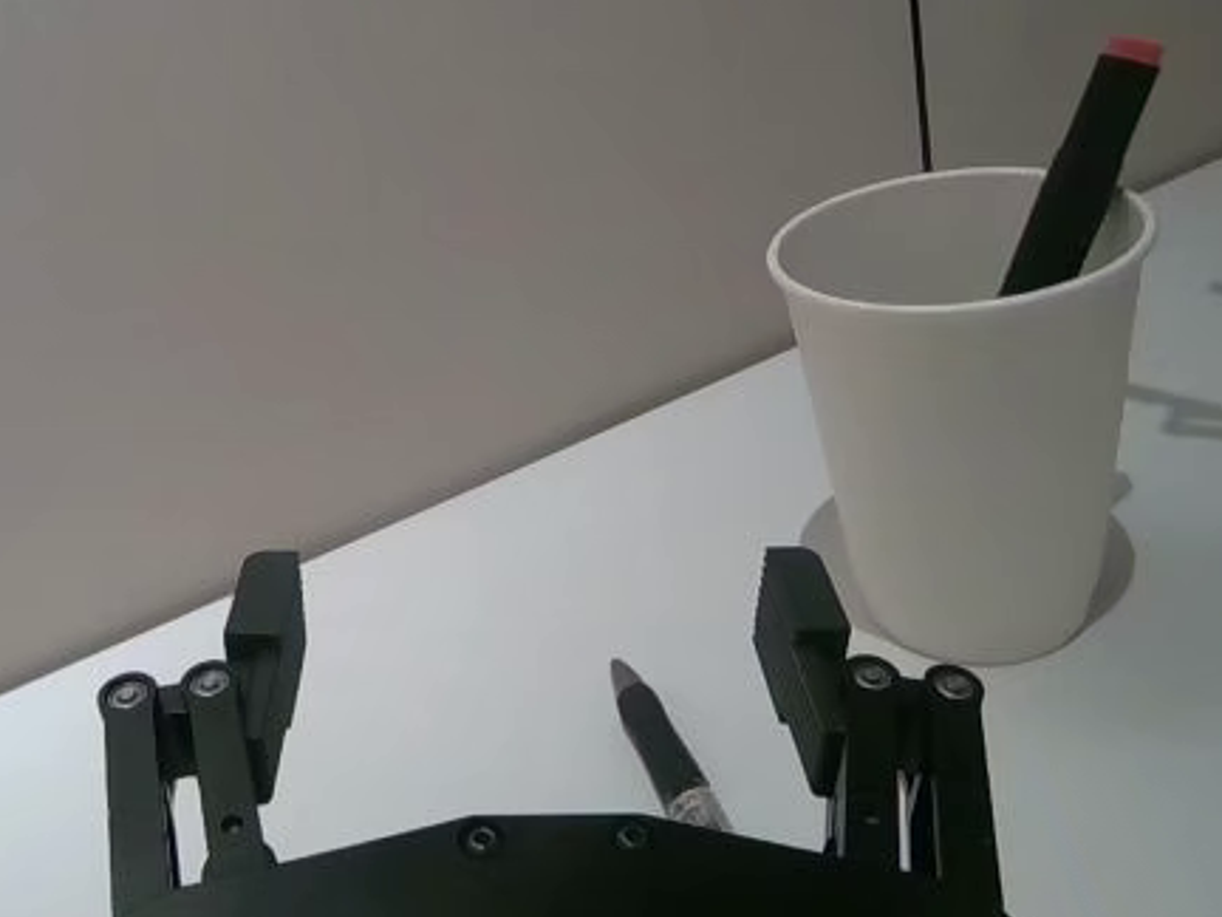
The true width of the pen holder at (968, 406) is 7 centimetres.
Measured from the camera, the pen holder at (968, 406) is 25 centimetres away.
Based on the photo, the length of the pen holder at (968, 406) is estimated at 13 centimetres.
